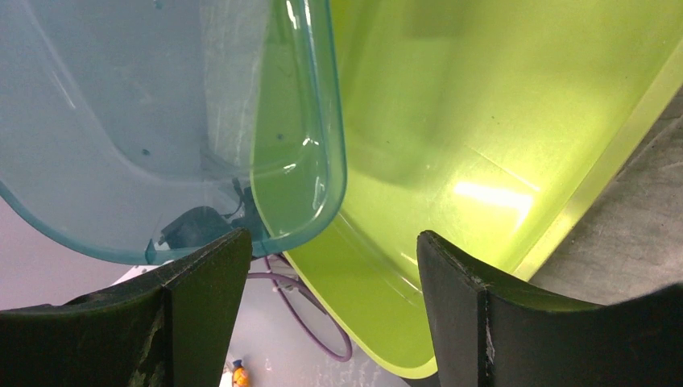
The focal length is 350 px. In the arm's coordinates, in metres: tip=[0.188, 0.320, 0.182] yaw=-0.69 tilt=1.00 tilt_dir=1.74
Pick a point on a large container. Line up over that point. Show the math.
Large container: at (506, 94)
Spot straight below the gripper: (517, 175)
Gap right in the picture: about -0.015 m
Gap up in the picture: about 0.056 m
Picture right, in the arm's axes = (cos(yaw), sin(yaw)) = (cos(-0.69), sin(-0.69)) = (0.771, -0.637)
Picture up, in the arm's axes = (-sin(yaw), cos(yaw)) = (0.637, 0.771)
Move = gap right * picture right + gap up * picture up = -0.015 * (0.771, -0.637) + 0.056 * (0.637, 0.771) = (0.024, 0.053) m
Target = tip + move = (0.188, 0.320) + (0.024, 0.053) = (0.212, 0.373) m
Length of the move = sqrt(0.024^2 + 0.053^2) = 0.058 m
Already lined up (within 0.02 m)? 0.058 >= 0.02, so no
